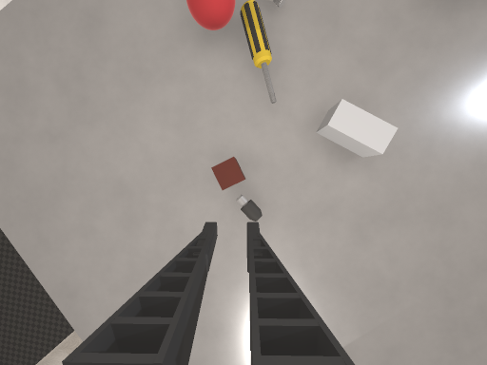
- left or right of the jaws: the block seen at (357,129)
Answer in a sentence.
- To bring the tool in line with the block seen at (357,129), nudge it right.
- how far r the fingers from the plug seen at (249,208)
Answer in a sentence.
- Distance from the claw tips to the plug seen at (249,208) is estimated at 10.8 cm.
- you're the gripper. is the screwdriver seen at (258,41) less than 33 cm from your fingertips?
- Yes.
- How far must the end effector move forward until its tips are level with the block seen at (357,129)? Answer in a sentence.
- In the gripper's forward direction, the gap from the tips to the block seen at (357,129) measures 10.6 cm.
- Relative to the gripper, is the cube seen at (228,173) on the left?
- Yes.
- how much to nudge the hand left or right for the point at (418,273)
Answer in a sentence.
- The side offset from the fingertips to the point at (418,273) works out to 24.8 cm to the right.
